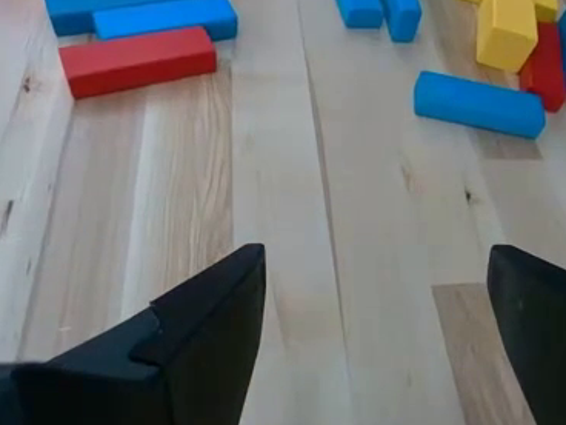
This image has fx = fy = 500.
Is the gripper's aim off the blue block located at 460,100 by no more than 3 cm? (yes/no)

No.

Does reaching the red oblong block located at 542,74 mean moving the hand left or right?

right

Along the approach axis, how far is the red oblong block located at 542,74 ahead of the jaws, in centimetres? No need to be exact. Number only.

22

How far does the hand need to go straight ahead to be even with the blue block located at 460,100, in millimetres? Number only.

186

